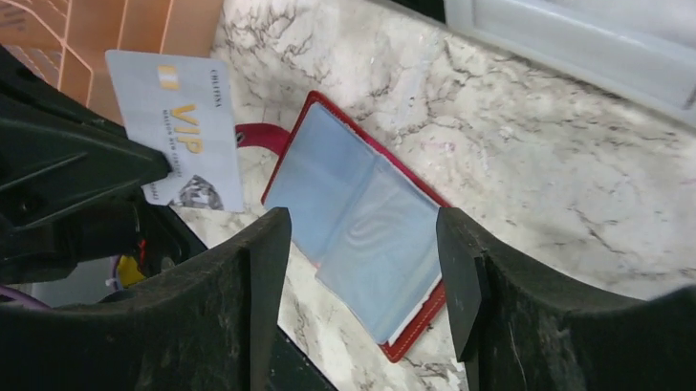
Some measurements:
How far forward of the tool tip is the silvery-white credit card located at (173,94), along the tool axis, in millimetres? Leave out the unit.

64

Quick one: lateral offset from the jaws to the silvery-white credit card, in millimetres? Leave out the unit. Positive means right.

-88

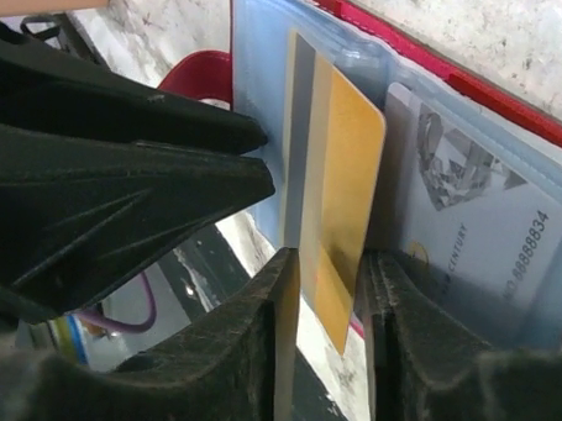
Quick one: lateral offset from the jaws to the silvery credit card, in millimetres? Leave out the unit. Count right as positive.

30

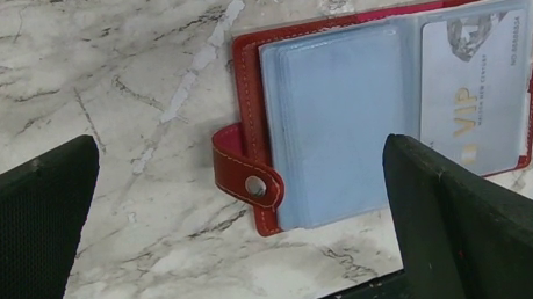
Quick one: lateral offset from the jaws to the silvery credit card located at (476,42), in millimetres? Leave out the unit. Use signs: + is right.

109

